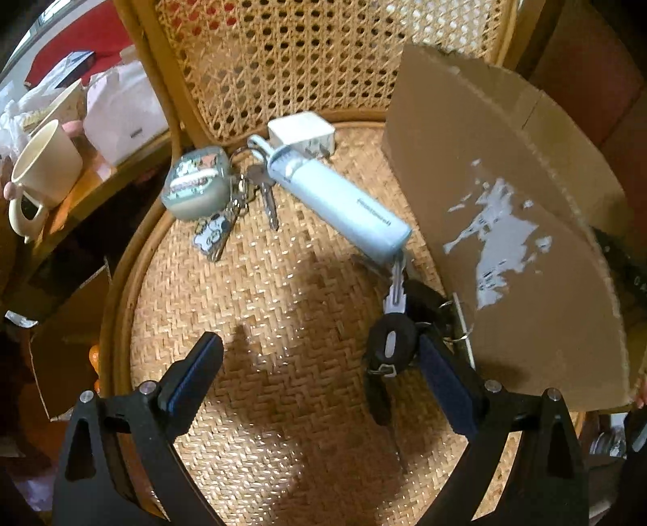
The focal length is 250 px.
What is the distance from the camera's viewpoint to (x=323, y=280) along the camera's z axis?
155 mm

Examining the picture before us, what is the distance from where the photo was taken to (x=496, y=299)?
0.332ft

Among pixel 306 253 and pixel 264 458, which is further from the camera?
pixel 306 253

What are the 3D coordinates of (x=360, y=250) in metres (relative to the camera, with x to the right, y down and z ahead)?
(0.026, -0.010, 0.161)

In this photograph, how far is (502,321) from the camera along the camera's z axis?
9.8 centimetres

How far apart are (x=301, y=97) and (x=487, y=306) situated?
0.222m

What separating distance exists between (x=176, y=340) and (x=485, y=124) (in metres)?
0.211

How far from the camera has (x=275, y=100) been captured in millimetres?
182

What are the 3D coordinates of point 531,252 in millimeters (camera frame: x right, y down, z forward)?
(87, -5, 75)

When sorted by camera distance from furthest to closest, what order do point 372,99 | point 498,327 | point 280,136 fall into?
1. point 372,99
2. point 280,136
3. point 498,327

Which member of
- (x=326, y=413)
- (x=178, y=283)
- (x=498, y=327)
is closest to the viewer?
(x=498, y=327)

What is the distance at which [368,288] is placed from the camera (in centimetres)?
15.3

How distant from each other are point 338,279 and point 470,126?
0.388ft

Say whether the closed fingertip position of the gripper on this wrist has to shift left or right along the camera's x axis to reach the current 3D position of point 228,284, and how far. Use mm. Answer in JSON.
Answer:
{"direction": "left", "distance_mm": 58}

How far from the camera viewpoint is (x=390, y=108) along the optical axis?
0.544ft

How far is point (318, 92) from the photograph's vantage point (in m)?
0.191

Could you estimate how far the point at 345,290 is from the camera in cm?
15.2

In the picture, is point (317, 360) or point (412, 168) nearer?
point (317, 360)

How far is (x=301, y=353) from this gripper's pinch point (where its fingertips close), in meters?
0.020

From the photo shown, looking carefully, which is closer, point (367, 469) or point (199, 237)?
point (367, 469)

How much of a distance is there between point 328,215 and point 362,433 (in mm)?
133

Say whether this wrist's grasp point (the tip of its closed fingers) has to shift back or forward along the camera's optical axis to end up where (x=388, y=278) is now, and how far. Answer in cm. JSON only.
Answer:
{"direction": "forward", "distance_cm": 2.2}

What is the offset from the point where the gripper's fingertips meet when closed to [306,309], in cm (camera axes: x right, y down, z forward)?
(-0.8, -0.8, 1.6)

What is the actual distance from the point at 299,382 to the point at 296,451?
4.3cm

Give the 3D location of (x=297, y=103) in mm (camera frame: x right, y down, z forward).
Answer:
(-21, -149, 194)

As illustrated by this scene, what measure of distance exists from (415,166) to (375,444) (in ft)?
0.591

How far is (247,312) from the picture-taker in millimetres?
145
